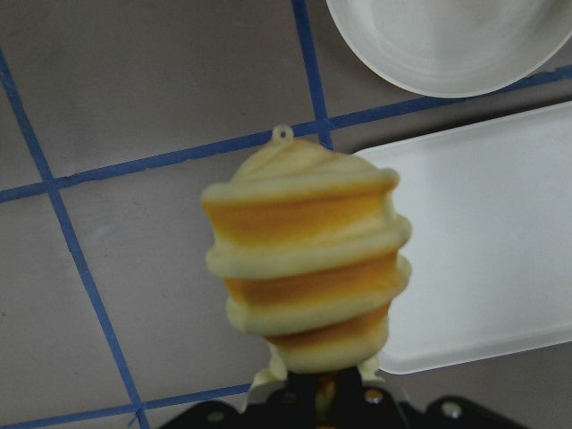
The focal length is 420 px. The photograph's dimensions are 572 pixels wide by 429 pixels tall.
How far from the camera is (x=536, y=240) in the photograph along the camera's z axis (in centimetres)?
36.8

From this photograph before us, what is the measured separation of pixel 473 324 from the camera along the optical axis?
0.40 metres

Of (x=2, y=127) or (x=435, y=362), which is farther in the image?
(x=435, y=362)

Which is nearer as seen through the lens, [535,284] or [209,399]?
[535,284]

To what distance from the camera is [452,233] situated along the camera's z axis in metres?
0.37

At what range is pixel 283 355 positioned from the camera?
120 mm

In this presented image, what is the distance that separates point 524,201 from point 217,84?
276mm

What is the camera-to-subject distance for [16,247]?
37.5cm

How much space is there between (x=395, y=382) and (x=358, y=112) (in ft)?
0.88

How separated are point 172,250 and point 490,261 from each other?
0.939 ft

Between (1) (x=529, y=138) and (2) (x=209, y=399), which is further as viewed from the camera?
(2) (x=209, y=399)

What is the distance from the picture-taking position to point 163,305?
392mm

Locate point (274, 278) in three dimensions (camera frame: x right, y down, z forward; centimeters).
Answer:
(-0.3, 1.7, 11.0)

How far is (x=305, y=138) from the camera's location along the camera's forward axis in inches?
13.55

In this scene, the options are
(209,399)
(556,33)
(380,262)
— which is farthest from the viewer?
(209,399)

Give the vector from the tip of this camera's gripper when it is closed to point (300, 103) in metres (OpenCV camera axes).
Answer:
(-0.001, -0.147, 0.175)

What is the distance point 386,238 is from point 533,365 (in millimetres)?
394

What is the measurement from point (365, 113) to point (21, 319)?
1.224 feet

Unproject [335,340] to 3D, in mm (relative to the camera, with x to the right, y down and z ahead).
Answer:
(13, 35, 117)

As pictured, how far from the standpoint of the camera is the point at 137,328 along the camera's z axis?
0.40 metres

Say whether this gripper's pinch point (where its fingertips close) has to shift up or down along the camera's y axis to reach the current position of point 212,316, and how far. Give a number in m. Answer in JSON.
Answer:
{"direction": "down", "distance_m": 0.040}

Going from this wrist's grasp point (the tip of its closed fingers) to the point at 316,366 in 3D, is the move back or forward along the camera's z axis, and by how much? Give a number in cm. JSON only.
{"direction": "back", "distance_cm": 4.2}

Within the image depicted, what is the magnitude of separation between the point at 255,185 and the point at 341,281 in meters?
0.04

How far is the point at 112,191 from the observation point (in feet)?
1.18

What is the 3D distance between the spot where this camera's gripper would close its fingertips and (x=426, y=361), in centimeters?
28.7

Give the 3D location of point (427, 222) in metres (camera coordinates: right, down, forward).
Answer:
(0.122, 0.007, 0.364)

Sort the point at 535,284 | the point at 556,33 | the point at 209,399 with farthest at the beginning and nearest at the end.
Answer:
the point at 209,399 → the point at 535,284 → the point at 556,33
